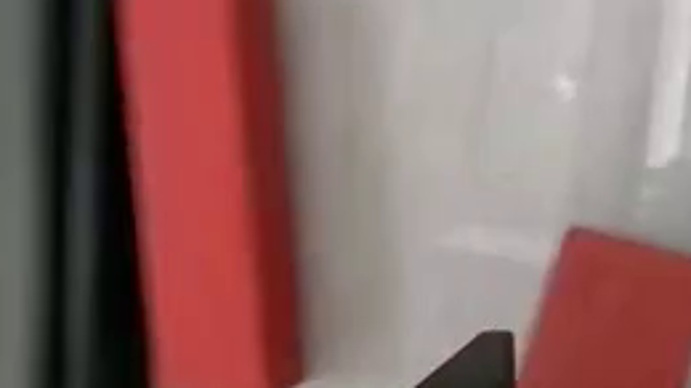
Q1. Tell me the distance between the camera and the red block at pixel (617, 317).
A1. About 0.141 metres.

Q2. Camera distance of the surface at (272, 381)?
A2. About 0.180 metres.

Q3. Nearer to camera: the surface at (554, 267), or the surface at (304, 41)?
A3. The surface at (554, 267).

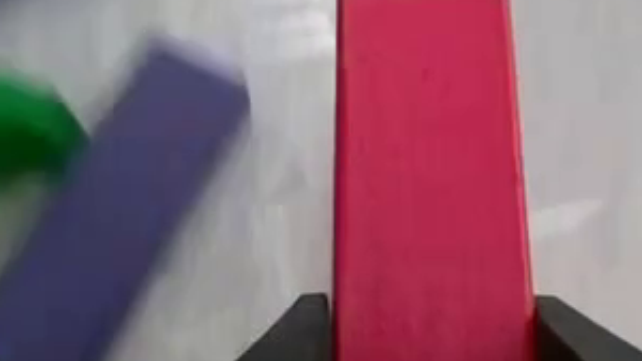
Q4. Tell me the distance between the camera and the red rectangular block at pixel (437, 268).
A4. About 0.094 metres.

Q5. Camera distance of the surface at (296, 272)?
A5. About 0.160 metres.

Q6. Nearer to camera: the surface at (381, 227), or the surface at (193, 35)?
A6. The surface at (381, 227).

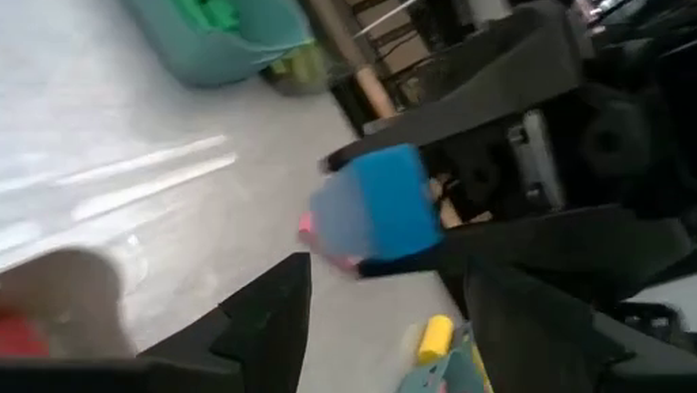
Q7. Tell me the distance between the camera and the block at pixel (375, 208).
A7. About 0.118 metres.

Q8. Camera distance of the surface at (537, 101)?
A8. About 0.138 metres.

Q9. Nearer to camera: the surface at (582, 343), or the surface at (446, 254)?
A9. The surface at (582, 343).

